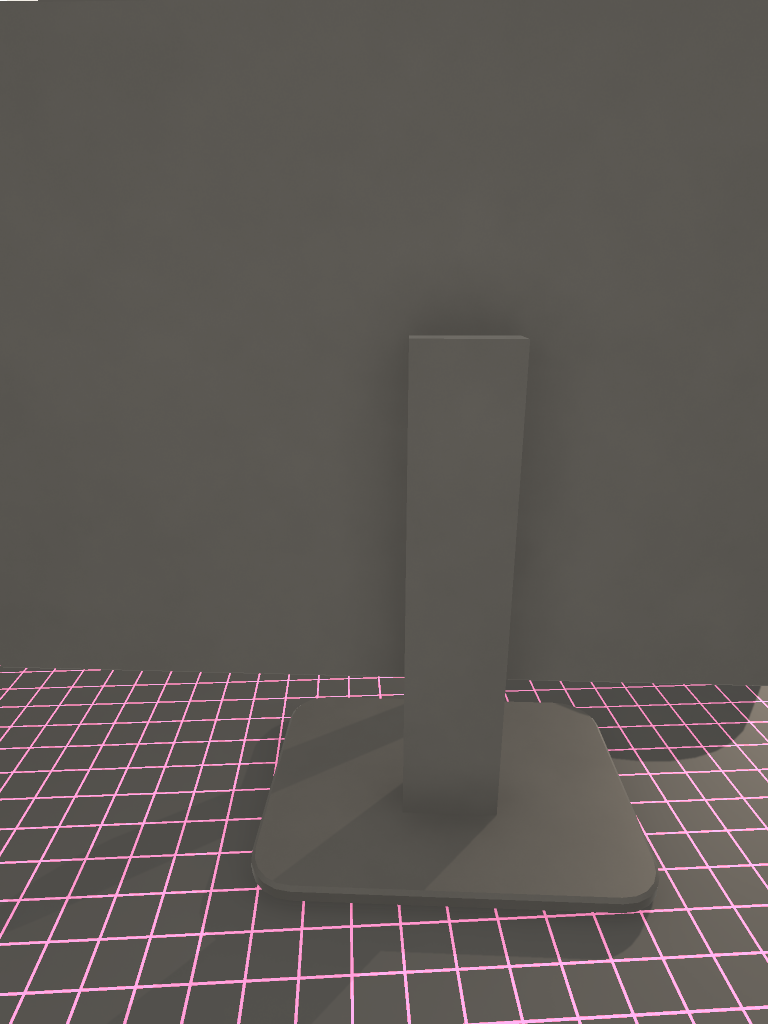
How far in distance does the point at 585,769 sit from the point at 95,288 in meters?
0.399

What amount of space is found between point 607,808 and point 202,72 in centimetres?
44.0

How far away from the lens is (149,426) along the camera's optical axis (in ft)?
1.129

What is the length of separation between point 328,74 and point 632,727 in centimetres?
44.7

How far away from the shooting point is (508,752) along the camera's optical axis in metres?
0.435

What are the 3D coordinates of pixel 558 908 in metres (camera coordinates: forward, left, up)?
(0.332, -0.089, -0.201)

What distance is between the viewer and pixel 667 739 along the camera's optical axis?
46.3 centimetres

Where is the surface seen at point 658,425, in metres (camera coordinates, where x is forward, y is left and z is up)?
(0.333, -0.140, 0.044)

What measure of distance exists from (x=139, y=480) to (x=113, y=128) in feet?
0.552

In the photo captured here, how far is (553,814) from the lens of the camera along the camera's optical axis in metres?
0.383

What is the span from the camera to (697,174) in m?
0.296

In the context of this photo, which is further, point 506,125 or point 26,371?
point 26,371

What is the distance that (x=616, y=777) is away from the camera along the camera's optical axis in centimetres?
41.2

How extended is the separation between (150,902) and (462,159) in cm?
39.8

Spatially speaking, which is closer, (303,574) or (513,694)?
(303,574)

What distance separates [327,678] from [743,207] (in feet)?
1.379

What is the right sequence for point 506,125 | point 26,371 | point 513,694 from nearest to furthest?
point 506,125
point 26,371
point 513,694

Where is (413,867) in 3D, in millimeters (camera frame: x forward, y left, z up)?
(348, -16, -189)

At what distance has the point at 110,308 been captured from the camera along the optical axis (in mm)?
326

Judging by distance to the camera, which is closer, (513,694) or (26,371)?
(26,371)

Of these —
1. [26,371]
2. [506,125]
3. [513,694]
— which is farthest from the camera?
[513,694]

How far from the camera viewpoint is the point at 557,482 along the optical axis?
0.344 m

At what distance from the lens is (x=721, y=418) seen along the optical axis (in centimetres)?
33.0
